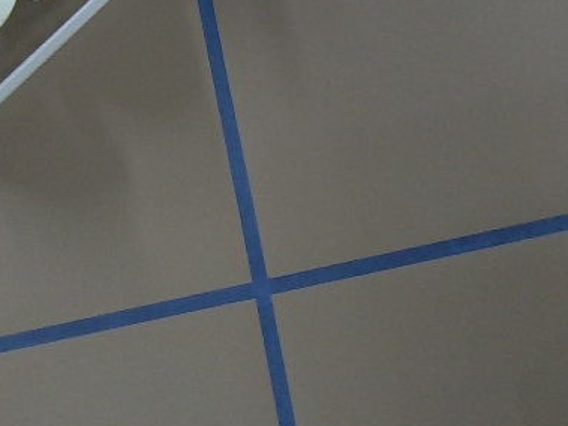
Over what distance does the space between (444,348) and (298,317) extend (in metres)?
0.088

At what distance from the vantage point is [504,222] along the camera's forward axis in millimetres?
419

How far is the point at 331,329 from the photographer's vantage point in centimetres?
42.7

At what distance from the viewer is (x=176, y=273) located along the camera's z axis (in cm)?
44.0

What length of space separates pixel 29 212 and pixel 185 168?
0.105 m

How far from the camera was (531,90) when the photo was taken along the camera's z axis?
42.2 centimetres

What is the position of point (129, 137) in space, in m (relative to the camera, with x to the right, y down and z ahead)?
(-0.099, -0.049, 0.449)

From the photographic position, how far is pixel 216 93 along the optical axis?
17.49 inches

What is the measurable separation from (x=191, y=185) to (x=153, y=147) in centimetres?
3.5

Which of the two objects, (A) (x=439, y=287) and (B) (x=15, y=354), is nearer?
(A) (x=439, y=287)

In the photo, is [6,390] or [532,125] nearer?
[532,125]

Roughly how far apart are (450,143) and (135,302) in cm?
21.9

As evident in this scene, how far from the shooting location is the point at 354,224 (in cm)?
42.9

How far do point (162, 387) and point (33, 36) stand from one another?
242 mm

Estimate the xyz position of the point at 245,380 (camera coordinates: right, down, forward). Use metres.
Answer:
(-0.023, 0.101, 0.431)

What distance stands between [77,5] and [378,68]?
0.203 metres

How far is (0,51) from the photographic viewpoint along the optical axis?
46.1cm

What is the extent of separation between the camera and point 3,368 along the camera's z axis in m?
0.449

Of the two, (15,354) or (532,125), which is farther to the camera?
(15,354)

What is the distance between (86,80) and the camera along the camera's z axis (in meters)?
0.455

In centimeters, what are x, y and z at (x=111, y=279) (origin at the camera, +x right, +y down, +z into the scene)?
(-10.8, 4.2, 44.5)
